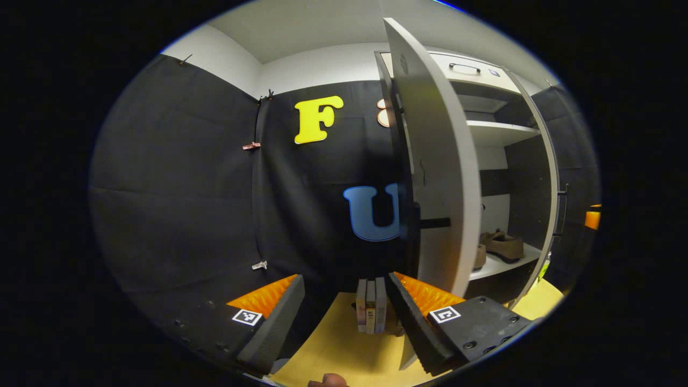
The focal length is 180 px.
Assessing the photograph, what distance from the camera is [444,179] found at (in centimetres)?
15.4

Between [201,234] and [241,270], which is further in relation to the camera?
[241,270]

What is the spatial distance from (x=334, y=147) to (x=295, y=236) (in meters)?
0.58

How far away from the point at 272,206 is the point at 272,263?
378mm

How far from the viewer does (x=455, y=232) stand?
0.414ft

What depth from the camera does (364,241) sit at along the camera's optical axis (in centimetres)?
89.0

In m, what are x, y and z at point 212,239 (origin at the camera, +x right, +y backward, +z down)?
(-0.552, -0.542, 0.209)

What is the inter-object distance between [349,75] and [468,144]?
3.831ft

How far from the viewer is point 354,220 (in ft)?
2.93

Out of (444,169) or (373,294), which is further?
(373,294)

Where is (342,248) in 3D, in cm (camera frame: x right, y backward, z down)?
(-1.1, -89.9, 32.2)

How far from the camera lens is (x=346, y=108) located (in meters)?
0.87

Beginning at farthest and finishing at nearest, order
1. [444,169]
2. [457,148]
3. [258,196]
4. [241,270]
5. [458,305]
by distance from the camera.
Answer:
[258,196] → [241,270] → [444,169] → [457,148] → [458,305]

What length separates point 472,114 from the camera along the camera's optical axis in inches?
19.84

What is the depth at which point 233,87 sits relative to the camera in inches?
23.95

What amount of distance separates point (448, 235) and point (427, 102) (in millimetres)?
170

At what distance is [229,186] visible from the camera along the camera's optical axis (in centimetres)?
67.4

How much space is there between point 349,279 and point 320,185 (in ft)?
2.10

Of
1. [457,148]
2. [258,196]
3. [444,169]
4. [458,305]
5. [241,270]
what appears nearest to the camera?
[458,305]

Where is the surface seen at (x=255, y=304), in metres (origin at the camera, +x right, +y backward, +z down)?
(-0.058, -0.079, 0.080)

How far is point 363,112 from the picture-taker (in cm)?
86.6

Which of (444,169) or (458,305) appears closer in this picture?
(458,305)

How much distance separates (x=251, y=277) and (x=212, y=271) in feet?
0.84
